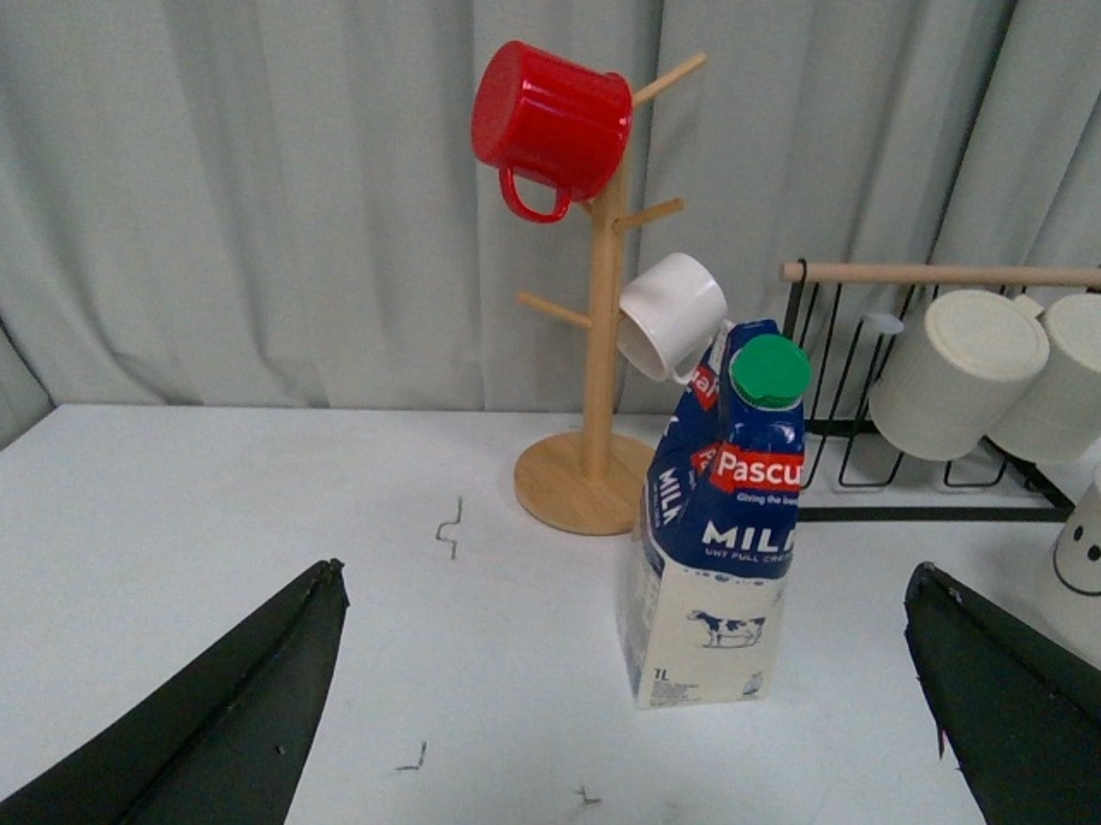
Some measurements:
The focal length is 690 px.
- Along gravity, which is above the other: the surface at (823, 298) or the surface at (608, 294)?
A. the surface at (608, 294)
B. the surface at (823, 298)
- A.
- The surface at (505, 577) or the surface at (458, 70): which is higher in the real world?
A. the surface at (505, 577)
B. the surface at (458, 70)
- B.
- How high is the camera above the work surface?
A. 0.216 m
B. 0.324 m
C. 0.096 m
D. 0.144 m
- B.
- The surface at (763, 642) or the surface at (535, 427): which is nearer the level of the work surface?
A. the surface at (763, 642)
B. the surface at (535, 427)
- B.
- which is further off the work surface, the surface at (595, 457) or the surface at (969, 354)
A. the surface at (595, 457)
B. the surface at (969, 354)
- B.
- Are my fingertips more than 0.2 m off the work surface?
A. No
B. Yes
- B.
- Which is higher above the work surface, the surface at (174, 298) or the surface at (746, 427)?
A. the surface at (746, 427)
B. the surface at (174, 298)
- A.
